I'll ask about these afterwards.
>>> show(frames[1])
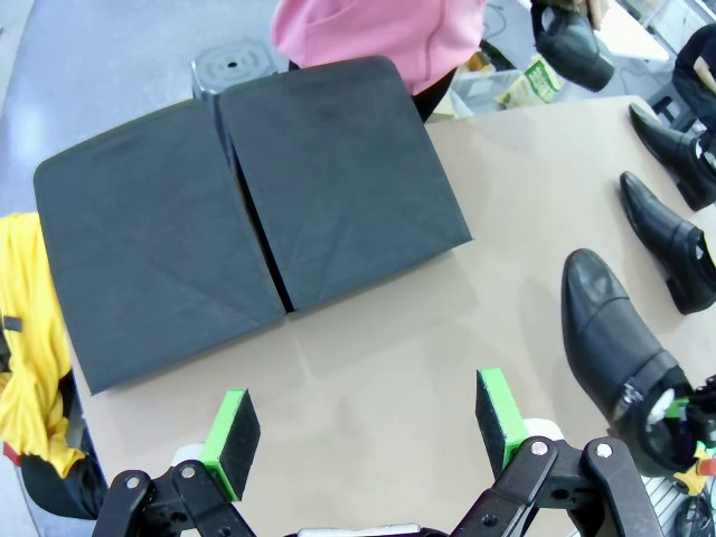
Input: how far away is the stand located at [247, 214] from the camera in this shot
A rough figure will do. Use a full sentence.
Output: The stand located at [247, 214] is at a depth of 395 mm.
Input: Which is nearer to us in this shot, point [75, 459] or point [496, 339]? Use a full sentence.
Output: Comparing how far point [75, 459] and point [496, 339] are from the camera, the nearer is point [496, 339].
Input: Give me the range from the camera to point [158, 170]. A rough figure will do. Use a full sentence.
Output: As far as I can tell, point [158, 170] is 366 mm from the camera.
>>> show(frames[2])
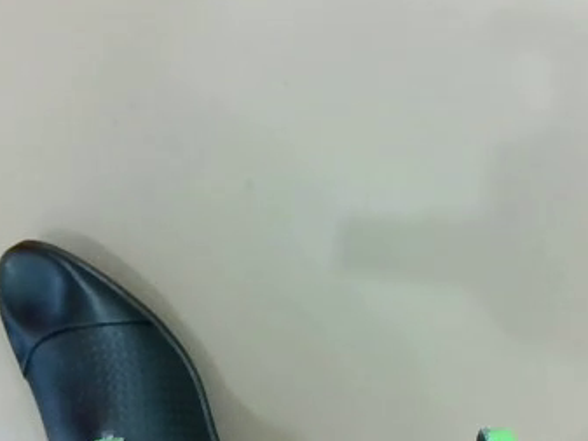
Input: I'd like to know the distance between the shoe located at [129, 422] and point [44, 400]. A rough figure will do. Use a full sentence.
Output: The real-world distance between the shoe located at [129, 422] and point [44, 400] is approximately 64 mm.
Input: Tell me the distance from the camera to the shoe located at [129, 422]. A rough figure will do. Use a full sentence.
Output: The camera sees the shoe located at [129, 422] at a depth of 318 mm.
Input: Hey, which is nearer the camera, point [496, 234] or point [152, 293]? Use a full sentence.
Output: Between point [496, 234] and point [152, 293], the one more in the foreground is point [496, 234].
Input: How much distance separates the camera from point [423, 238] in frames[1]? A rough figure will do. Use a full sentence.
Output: Point [423, 238] in frames[1] lies at roughly 431 mm from the camera.
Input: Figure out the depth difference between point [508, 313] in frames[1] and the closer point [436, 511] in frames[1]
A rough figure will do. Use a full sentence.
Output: The depth of point [508, 313] in frames[1] exceeds that of point [436, 511] in frames[1] by 99 mm.
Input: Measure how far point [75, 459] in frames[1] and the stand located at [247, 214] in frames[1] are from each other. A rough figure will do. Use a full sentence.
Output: The direct distance between point [75, 459] in frames[1] and the stand located at [247, 214] in frames[1] works out to 730 mm.
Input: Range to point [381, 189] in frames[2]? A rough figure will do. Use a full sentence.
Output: The camera sees point [381, 189] in frames[2] at a depth of 336 mm.
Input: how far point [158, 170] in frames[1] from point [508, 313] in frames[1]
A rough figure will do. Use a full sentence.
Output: Taking depth into account, point [158, 170] in frames[1] and point [508, 313] in frames[1] are 436 mm apart.
